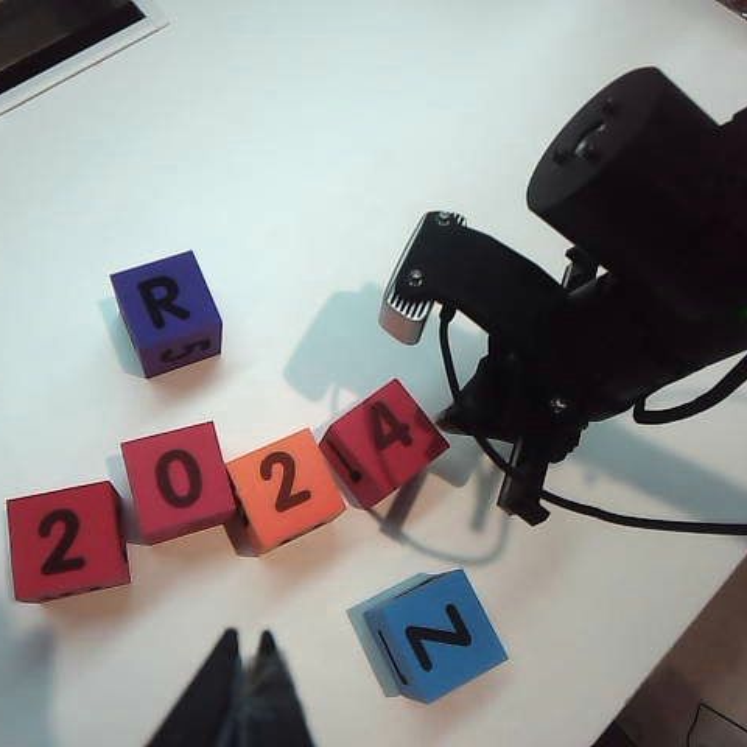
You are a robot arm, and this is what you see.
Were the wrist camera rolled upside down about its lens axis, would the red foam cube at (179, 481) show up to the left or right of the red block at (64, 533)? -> Left.
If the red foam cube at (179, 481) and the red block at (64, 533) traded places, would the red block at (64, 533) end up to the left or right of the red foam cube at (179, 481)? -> Right.
